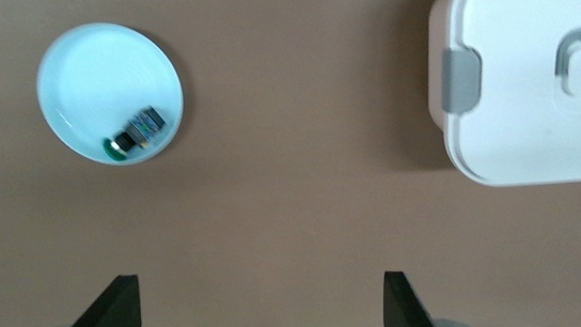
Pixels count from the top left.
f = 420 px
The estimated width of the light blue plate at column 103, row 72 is 189 millimetres.
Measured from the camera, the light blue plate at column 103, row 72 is 543 millimetres away.
